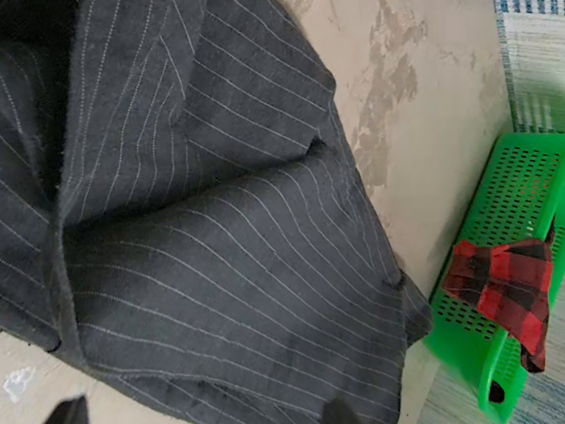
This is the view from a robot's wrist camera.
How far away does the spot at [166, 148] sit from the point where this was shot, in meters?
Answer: 0.252 meters
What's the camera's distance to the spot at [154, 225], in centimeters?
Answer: 24.2 centimeters
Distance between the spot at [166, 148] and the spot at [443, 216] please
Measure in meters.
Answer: 0.533 meters
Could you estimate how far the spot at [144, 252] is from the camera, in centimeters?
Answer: 23.2 centimeters
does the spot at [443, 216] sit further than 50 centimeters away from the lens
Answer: Yes
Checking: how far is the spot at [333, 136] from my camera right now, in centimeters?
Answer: 36.9 centimeters
